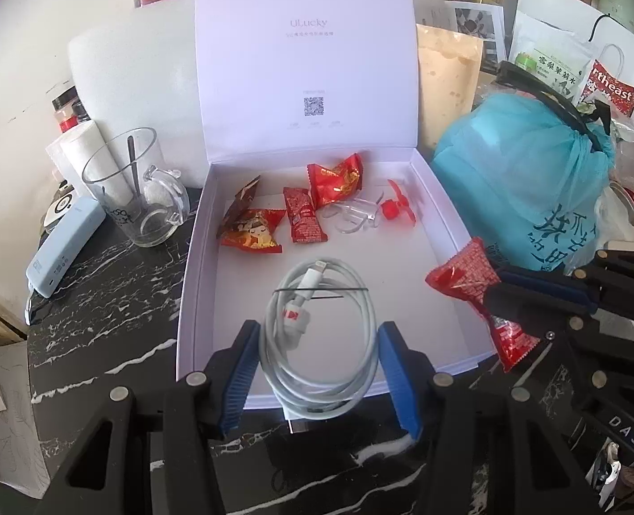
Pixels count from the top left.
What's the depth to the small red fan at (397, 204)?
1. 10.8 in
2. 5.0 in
1.
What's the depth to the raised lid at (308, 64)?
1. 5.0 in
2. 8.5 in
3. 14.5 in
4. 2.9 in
2.
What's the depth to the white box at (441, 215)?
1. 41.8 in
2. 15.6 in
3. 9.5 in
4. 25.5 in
3.
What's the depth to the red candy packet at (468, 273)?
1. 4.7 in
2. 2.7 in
1.
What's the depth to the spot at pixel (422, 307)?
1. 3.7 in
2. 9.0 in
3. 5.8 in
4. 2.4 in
2.
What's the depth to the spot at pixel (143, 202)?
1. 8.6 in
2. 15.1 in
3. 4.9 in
1.
